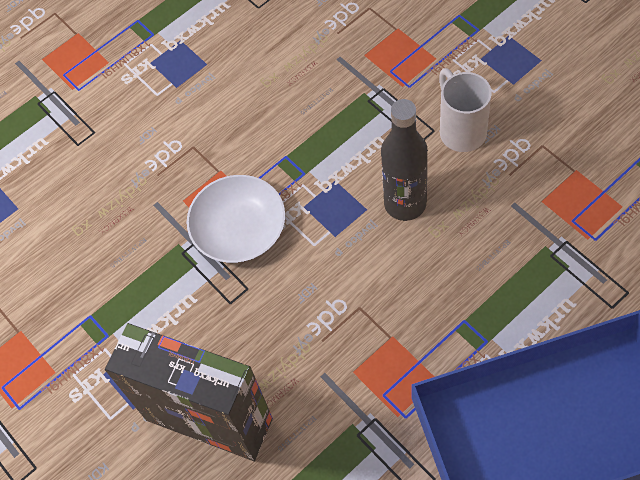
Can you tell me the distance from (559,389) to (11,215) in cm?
80.5

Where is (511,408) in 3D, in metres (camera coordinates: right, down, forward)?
(0.241, 0.212, 1.275)

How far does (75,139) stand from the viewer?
1.52 m

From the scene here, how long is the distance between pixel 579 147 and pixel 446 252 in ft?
0.83

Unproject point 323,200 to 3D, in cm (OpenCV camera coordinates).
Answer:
(0.5, -5.6, 143.6)

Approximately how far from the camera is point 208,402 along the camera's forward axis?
3.627ft

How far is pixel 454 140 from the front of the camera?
1.43 metres

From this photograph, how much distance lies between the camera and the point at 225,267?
4.597 ft

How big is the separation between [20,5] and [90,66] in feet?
0.60

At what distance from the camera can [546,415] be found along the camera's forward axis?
1267 millimetres

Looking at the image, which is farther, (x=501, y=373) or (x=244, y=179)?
(x=244, y=179)

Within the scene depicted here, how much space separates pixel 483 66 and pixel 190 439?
694mm

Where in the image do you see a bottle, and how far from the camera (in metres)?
[404,164], 1.281 metres

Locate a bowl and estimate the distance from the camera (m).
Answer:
(235,218), 1.430 m

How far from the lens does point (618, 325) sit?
128.1cm

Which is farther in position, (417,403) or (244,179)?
(244,179)

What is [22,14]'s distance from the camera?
163.7 cm

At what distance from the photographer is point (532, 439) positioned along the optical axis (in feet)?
4.12

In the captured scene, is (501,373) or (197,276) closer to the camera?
(501,373)
